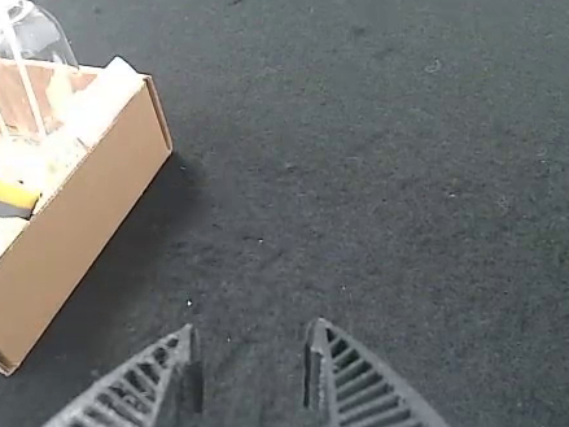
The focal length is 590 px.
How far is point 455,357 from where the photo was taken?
245 mm

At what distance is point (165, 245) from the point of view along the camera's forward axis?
1.009 ft

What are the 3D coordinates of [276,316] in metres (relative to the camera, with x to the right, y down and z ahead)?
(-0.004, 0.048, 0.270)

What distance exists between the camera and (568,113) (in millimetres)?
328

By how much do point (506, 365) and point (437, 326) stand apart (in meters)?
0.03

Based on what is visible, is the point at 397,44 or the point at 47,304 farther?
the point at 397,44

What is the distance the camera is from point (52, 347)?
27.4cm

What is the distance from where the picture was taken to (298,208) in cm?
31.1

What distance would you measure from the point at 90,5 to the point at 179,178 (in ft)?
0.77

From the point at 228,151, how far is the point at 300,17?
0.446 feet

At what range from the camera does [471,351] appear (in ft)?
0.81

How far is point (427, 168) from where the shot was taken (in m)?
0.32

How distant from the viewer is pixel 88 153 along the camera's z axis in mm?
292

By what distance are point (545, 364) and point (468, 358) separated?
0.093 feet

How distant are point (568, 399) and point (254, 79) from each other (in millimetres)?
259

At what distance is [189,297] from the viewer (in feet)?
0.93

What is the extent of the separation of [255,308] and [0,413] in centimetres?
12.6

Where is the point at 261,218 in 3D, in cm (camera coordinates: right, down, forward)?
(-1.2, 0.3, 31.0)

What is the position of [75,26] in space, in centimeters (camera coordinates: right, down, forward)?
(-16.8, -15.0, 46.9)

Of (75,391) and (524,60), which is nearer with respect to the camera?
(75,391)
